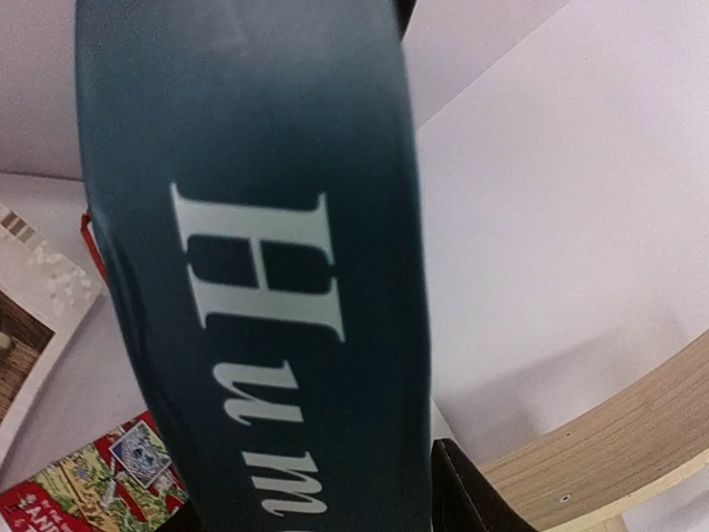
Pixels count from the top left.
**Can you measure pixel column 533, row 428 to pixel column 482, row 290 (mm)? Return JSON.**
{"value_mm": 252}

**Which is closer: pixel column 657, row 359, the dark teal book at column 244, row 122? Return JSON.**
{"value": "dark teal book at column 244, row 122"}

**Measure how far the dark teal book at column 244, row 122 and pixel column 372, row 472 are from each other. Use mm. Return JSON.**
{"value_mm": 57}

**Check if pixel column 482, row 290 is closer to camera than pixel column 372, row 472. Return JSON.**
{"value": false}

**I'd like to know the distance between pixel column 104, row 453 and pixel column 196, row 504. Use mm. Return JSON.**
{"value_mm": 217}

